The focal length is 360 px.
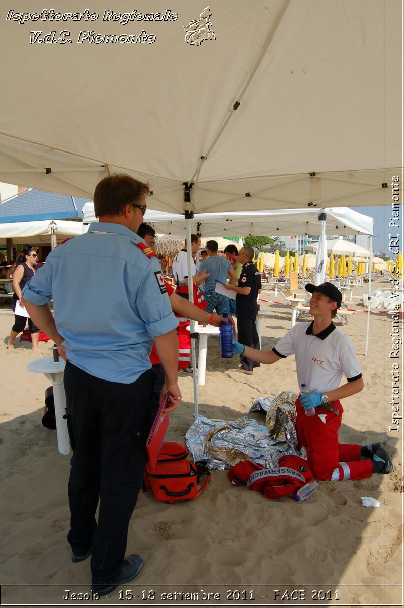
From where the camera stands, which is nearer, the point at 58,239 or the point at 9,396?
the point at 9,396

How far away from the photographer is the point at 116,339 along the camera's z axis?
162cm

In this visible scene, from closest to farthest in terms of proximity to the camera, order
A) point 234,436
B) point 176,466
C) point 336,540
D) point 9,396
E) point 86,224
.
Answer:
point 336,540
point 176,466
point 234,436
point 9,396
point 86,224

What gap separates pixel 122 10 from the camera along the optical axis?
1.61 metres

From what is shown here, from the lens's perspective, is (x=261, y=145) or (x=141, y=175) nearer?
(x=261, y=145)

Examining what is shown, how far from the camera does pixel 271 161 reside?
3244 mm

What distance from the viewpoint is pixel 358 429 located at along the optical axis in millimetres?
3869

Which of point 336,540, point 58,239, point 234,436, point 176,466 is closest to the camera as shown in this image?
point 336,540

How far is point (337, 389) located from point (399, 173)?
220cm

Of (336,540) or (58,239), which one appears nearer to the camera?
(336,540)

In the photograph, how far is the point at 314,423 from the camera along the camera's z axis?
287 cm

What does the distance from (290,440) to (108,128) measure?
297 cm

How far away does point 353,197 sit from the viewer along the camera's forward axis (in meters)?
3.87

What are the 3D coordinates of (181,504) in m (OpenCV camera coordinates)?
(-0.15, 1.45, 2.59)

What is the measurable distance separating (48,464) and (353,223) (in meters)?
7.03

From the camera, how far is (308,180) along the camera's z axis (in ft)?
12.1

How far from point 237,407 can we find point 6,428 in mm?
2577

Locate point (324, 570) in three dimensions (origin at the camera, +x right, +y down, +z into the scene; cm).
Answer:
(69, 149, 201)

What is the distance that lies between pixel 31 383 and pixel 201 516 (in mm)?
3539

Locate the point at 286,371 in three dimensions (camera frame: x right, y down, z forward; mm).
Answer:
(1406, 1128, 5984)

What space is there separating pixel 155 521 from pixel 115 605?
64cm

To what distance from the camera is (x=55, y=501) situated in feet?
8.45

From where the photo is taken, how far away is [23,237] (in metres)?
16.8
